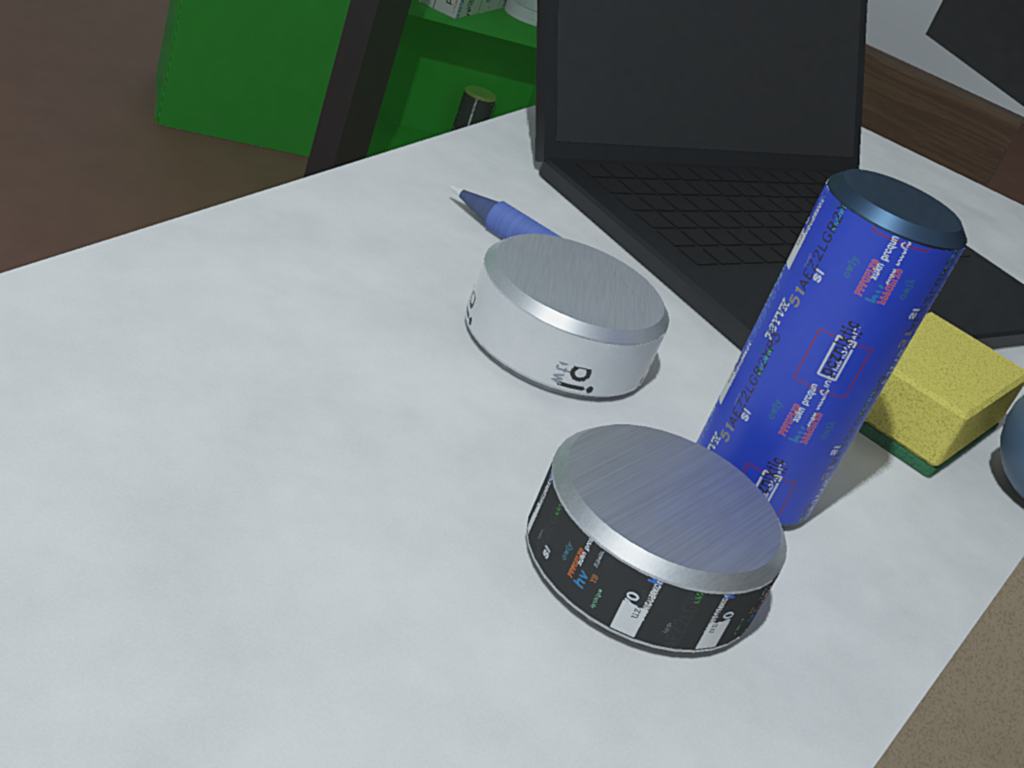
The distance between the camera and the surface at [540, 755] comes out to 35.1cm.
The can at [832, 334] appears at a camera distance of 44.1cm.
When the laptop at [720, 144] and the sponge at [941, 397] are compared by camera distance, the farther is the laptop.
